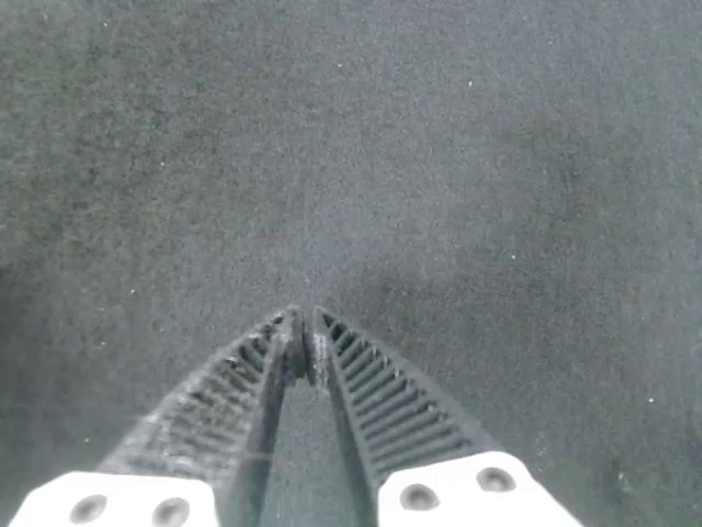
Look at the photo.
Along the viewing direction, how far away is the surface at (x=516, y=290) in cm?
18.7 cm

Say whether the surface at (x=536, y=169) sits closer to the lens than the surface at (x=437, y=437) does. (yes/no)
no

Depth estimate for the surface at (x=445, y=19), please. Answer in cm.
20.6 cm

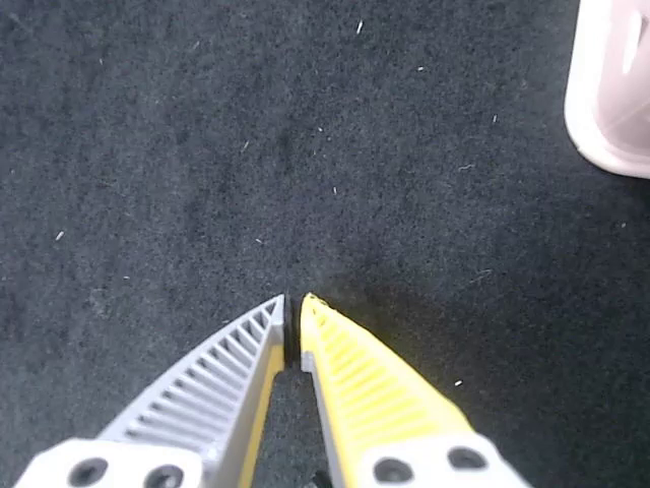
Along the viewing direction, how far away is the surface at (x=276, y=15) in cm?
14.9 cm

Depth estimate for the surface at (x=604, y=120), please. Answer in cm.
12.7 cm

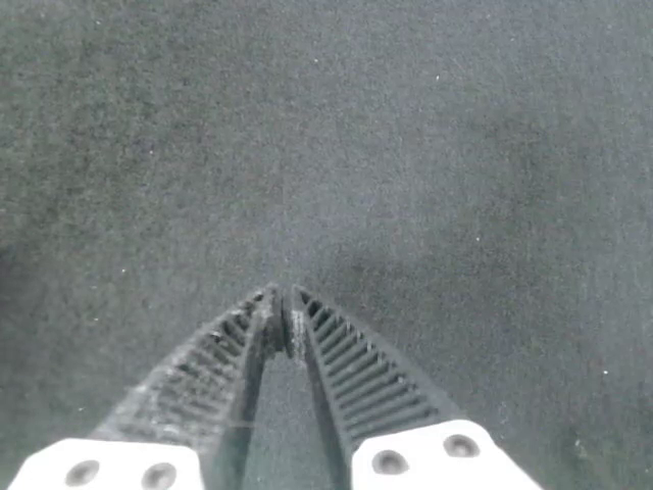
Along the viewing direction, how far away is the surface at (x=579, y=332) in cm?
19.2 cm

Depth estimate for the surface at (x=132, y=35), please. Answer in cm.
17.3 cm

